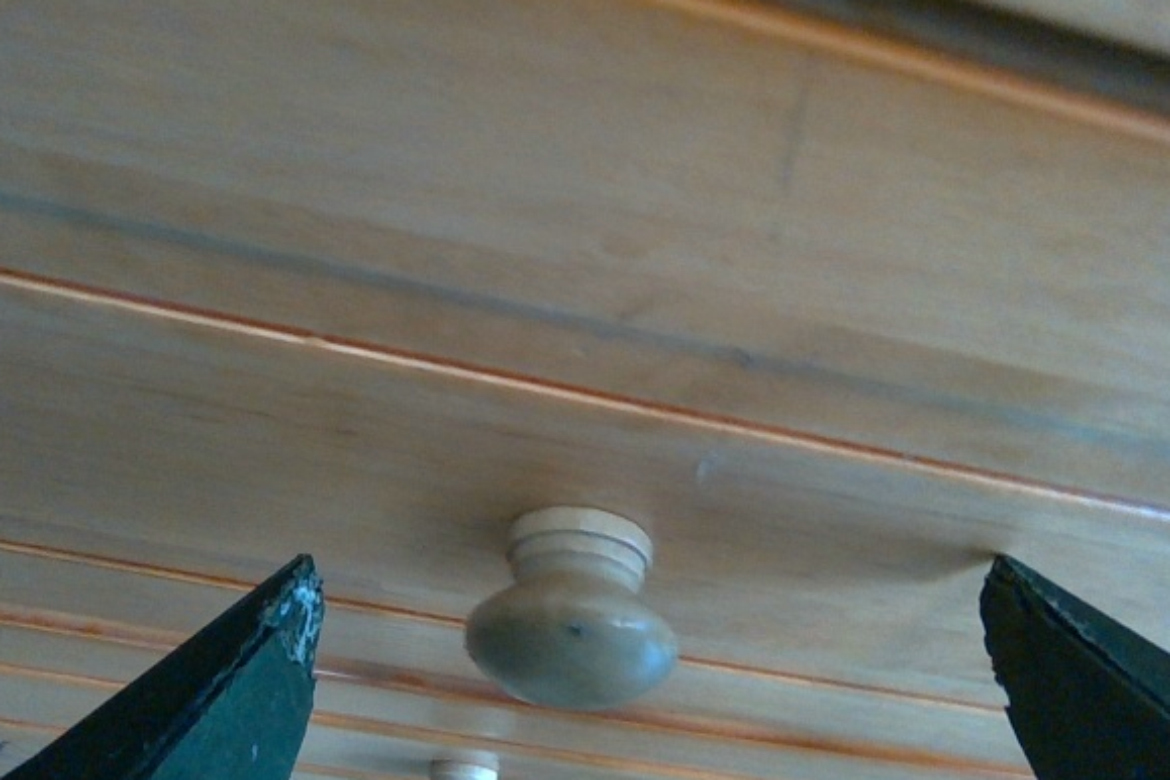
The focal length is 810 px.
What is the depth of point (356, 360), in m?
0.08
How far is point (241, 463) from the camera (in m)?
0.09
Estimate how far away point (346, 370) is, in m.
0.08
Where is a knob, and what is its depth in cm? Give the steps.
Pixel: (568, 637)
Edges: (571, 508), (571, 708)
Apparent span = 708 - 508 = 200 px
Physical span ≈ 2.3 cm
Distance = focal length * physical span / apparent span = 810 * 2.3 / 200 = 9.3 cm
